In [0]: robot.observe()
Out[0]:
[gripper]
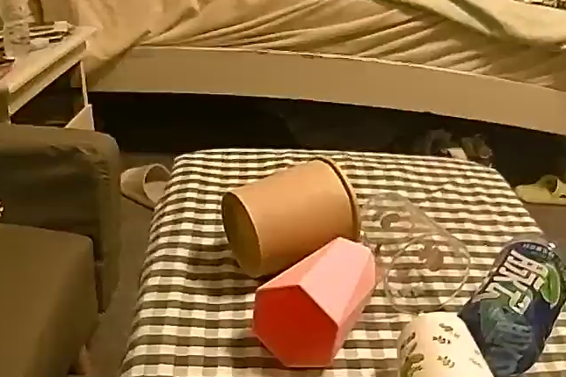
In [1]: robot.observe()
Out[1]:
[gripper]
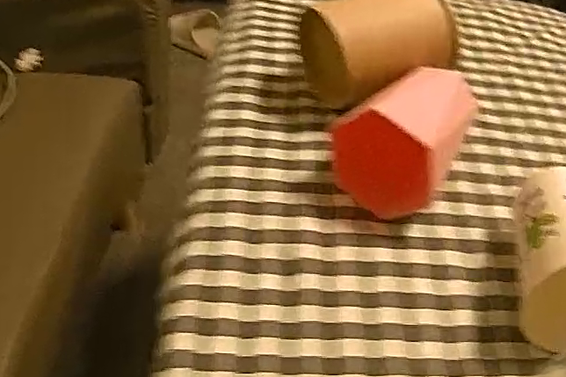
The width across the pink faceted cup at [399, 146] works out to 59 millimetres.
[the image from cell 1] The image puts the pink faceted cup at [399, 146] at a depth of 265 millimetres.
